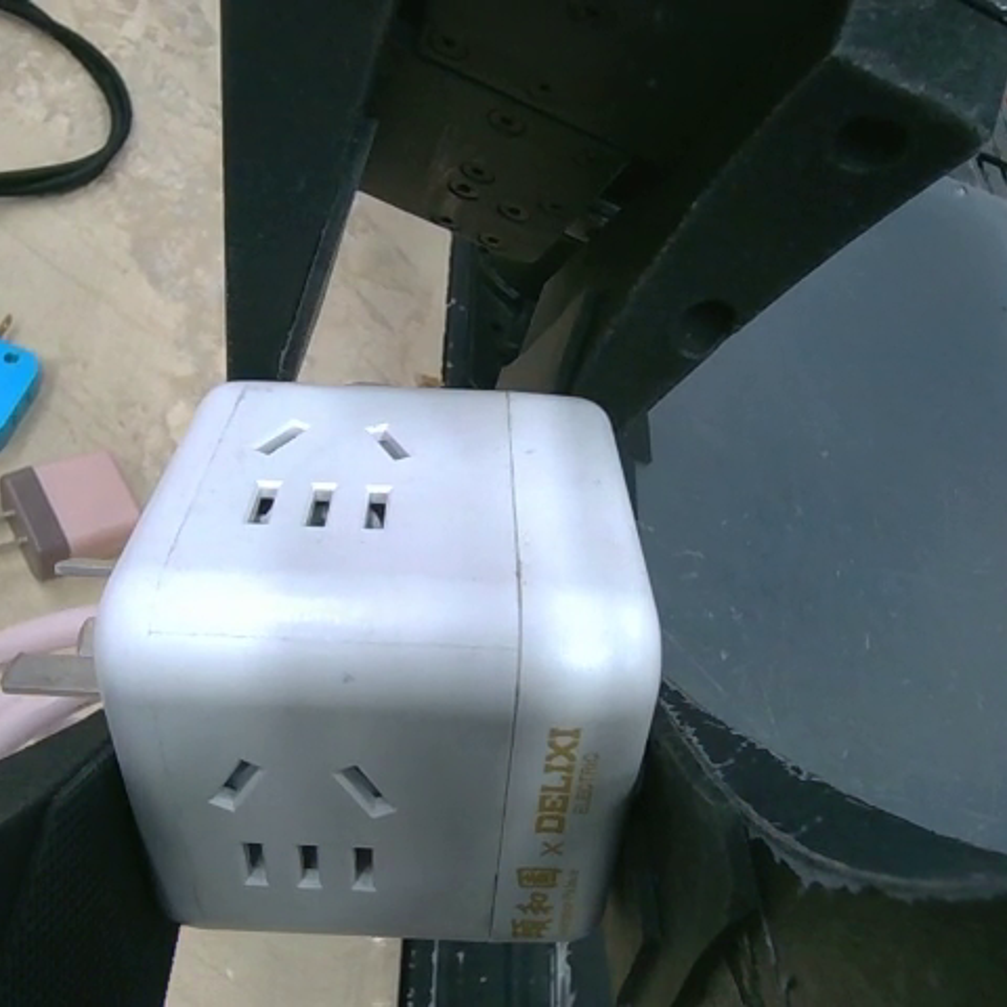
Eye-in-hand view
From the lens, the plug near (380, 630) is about 89 millimeters away.
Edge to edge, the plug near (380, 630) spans 56 millimeters.
